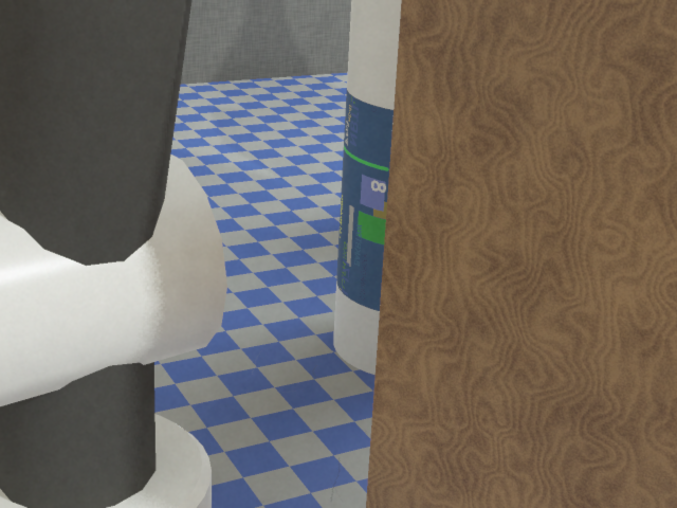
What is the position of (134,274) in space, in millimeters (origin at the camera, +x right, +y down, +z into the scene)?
(-75, 8, 418)

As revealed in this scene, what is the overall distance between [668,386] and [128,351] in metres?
0.207

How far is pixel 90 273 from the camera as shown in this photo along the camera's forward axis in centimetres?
40.8

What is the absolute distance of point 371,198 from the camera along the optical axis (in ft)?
1.978

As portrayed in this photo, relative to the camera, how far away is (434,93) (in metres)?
0.333

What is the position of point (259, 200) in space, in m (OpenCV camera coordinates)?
(-0.062, -0.042, 0.887)

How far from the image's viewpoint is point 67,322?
405 mm

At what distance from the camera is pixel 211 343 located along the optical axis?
2.182ft

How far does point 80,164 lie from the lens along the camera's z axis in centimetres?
38.2

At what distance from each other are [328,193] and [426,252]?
0.561 meters

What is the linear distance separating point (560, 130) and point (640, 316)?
5.7cm

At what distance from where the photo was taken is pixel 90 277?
40.8cm

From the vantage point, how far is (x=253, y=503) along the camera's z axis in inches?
20.60

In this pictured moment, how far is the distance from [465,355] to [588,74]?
3.92 inches

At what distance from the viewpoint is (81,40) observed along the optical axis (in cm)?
35.6

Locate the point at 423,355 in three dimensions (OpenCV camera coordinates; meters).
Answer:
(0.028, 0.033, 0.365)

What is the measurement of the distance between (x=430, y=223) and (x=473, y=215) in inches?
0.63

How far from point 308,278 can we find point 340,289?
111 mm
